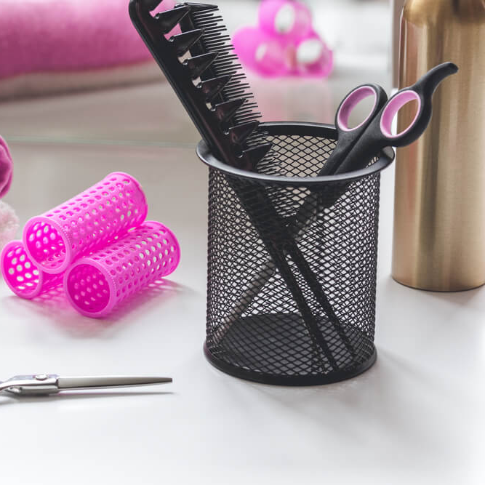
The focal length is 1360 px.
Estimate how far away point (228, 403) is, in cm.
64.1
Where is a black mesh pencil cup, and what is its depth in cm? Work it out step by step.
Position in the image: (291, 262)
Opposite edges: (289, 385), (296, 125)
Span in the image = √((296 − 289)² + (385 − 125)²) = 260 px
Actual span ≈ 12.6 cm
Depth = focal length × actual span ÷ span in the image = 1360 × 12.6 ÷ 260 = 65.9 cm
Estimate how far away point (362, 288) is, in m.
0.666
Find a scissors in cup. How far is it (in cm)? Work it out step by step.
Position in the image: (381, 121)
Opposite edges: (318, 173), (455, 65)
Span in the image = √((455 − 318)² + (173 − 65)²) = 174 px
Actual span ≈ 8.0 cm
Depth = focal length × actual span ÷ span in the image = 1360 × 8.0 ÷ 174 = 62.5 cm
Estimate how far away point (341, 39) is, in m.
0.950
